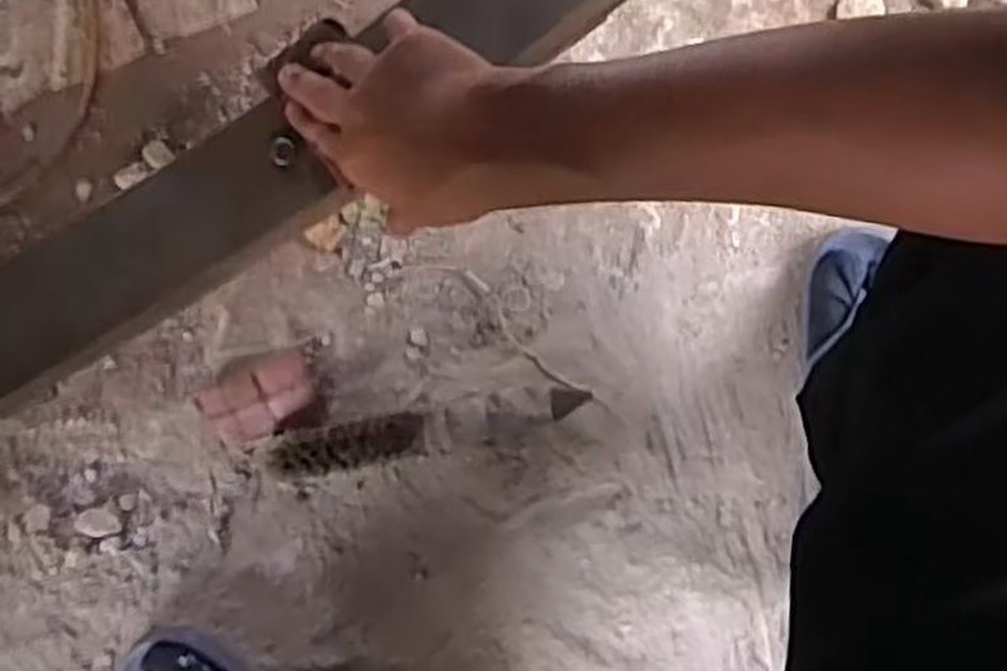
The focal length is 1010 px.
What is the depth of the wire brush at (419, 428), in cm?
70.8
